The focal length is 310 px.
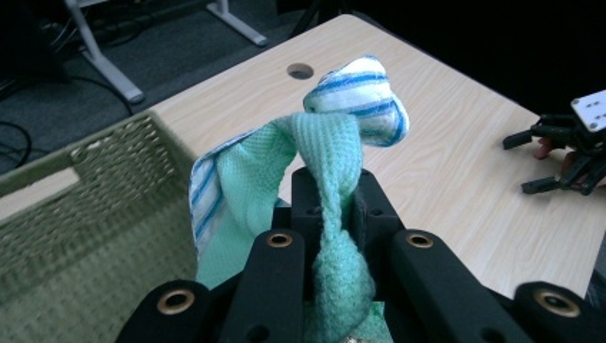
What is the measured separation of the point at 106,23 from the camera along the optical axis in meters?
1.671

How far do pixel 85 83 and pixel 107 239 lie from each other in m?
1.454

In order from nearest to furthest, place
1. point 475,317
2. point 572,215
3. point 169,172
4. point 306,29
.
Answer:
point 475,317, point 169,172, point 572,215, point 306,29

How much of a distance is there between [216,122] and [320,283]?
1.412ft

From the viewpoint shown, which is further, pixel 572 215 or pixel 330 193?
pixel 572 215

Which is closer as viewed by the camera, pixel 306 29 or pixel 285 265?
pixel 285 265

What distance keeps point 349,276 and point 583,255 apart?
492 millimetres

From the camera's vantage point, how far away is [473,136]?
515mm

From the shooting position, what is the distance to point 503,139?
519 millimetres

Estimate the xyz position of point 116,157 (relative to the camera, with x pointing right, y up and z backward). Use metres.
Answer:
(-0.194, 0.014, -0.320)

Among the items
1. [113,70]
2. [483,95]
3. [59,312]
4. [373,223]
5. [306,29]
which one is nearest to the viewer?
[373,223]

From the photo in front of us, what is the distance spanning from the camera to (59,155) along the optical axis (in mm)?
274

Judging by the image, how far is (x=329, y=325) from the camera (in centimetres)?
7.5

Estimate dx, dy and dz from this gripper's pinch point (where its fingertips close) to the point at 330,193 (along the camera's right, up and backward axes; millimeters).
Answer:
(-2, 1, 26)

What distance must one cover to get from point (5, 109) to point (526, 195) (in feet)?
6.030

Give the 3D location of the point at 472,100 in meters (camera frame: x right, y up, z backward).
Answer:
(0.312, 0.131, -0.570)

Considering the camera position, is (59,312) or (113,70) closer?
(59,312)

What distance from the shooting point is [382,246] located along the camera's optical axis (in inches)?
3.19

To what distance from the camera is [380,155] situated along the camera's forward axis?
46.8cm

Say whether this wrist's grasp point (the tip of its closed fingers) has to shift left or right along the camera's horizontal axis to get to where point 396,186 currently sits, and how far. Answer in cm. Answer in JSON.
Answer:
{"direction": "right", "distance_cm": 12.2}

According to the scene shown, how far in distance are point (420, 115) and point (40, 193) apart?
1.832 feet

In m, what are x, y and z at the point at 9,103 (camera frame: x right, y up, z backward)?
(-1.272, 0.295, -1.334)

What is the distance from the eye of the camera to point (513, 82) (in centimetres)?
138.4

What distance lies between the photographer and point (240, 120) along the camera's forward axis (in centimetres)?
47.8

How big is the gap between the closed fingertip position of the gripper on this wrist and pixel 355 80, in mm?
43

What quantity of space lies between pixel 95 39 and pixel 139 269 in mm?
1757

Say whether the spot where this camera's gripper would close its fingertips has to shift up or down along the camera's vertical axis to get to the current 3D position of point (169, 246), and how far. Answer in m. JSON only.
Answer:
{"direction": "down", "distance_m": 0.077}
